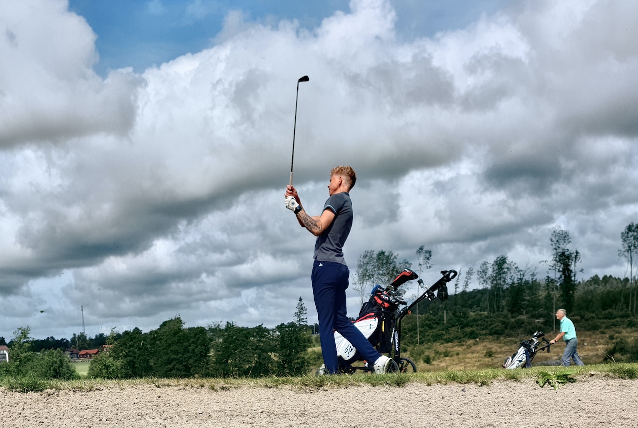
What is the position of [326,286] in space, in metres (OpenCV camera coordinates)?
(0.10, 0.99, 8.34)

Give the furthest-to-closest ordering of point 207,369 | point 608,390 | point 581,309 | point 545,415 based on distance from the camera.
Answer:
point 581,309 > point 207,369 > point 608,390 > point 545,415

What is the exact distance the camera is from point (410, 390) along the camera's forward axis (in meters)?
7.17

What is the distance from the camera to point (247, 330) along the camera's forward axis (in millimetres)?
43812

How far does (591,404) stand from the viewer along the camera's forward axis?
6.82 m

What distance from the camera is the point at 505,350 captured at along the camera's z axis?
5641 cm

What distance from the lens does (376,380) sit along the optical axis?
297 inches

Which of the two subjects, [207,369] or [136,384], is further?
[207,369]

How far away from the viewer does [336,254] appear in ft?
27.9

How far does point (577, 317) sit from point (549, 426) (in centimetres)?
6756

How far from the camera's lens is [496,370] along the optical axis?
9.05m

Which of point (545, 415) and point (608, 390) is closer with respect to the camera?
point (545, 415)

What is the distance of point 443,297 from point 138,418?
5.58 m

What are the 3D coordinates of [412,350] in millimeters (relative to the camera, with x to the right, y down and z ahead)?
(9149, 13430, 60062)

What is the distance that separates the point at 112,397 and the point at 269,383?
6.26ft

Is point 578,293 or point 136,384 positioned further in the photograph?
point 578,293

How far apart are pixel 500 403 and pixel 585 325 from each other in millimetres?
63292

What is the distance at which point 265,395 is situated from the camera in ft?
23.6

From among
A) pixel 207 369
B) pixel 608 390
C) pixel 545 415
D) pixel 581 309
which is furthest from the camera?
pixel 581 309

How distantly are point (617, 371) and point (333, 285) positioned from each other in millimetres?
4197

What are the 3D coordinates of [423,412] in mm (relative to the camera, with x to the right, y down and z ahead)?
(1078, 2055, 6332)

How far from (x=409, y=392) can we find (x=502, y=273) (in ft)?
236

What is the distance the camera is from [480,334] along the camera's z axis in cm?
6675
